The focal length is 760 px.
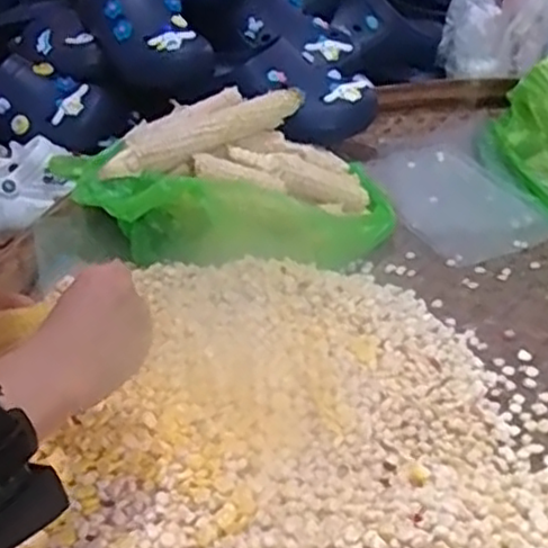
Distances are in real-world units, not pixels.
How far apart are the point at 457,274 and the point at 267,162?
9.38 inches

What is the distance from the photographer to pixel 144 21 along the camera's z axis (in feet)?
3.142

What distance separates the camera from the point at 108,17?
989 millimetres

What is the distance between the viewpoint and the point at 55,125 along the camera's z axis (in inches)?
38.29

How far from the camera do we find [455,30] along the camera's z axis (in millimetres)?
1184

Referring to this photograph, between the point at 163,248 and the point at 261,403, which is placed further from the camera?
the point at 163,248

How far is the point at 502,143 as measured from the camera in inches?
39.69

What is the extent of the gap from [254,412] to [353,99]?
52.8 cm

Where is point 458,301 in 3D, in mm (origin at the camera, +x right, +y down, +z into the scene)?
(183, 27, 770)

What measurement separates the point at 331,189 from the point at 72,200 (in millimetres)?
285

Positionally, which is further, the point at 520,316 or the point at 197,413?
the point at 520,316

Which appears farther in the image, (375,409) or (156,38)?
(156,38)

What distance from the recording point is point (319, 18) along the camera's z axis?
108.9 centimetres

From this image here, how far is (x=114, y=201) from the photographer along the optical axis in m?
0.797

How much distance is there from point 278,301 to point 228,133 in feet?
0.702

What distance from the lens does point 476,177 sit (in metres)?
1.019

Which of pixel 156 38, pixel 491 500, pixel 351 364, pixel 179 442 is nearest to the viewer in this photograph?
pixel 491 500

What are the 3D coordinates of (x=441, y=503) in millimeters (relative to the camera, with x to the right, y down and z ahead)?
(105, 144, 486)

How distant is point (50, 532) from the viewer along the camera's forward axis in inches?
19.51

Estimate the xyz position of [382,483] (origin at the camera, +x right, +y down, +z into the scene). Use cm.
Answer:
(7.4, 14.5, 53.3)

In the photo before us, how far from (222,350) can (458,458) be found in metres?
0.218

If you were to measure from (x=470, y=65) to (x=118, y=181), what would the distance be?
639 millimetres

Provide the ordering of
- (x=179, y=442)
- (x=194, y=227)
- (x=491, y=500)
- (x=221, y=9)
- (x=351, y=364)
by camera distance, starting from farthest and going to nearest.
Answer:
1. (x=221, y=9)
2. (x=194, y=227)
3. (x=351, y=364)
4. (x=179, y=442)
5. (x=491, y=500)
